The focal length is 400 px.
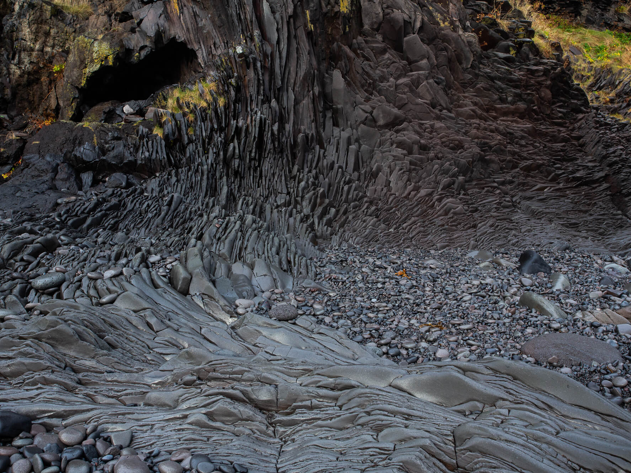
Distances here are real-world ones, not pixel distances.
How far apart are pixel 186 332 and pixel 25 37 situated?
768 cm

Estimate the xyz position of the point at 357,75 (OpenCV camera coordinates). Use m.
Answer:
(1.01, -3.94, 9.88)

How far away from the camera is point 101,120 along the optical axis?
26.6ft

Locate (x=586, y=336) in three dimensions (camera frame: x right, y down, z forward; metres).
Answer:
(3.14, 1.17, 4.72)

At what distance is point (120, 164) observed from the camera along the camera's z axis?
750 cm

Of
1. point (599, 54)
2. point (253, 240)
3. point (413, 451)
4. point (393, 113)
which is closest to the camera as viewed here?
point (413, 451)

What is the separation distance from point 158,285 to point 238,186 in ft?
9.14

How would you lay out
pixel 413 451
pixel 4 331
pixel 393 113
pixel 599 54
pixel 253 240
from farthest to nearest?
pixel 599 54, pixel 393 113, pixel 253 240, pixel 4 331, pixel 413 451

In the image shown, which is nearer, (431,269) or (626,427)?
(626,427)

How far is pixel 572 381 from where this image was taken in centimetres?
336

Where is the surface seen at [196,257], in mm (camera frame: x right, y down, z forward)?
(-1823, 320, 6195)

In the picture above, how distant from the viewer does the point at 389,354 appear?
4815 millimetres

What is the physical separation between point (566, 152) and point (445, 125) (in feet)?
10.8

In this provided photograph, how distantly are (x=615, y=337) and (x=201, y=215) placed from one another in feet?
20.5

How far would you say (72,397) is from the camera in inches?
136

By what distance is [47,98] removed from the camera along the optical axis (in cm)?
843

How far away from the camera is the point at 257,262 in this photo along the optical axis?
261 inches

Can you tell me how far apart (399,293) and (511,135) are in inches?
262

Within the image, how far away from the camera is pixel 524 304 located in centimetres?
576

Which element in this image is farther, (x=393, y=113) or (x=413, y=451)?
(x=393, y=113)

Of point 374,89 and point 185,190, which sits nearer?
point 185,190

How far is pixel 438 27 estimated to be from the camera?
10.7 meters

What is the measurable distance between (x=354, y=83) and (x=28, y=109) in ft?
23.5
